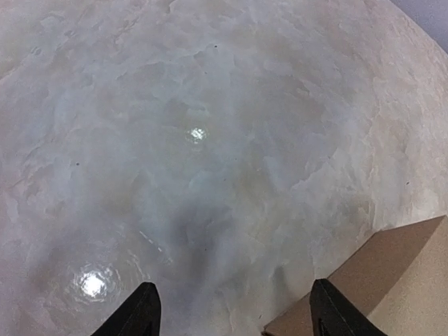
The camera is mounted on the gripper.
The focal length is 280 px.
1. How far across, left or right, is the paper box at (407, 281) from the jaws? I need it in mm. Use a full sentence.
Relative to the jaws, the side-to-side position of the paper box at (407, 281) is 81 millimeters to the right.
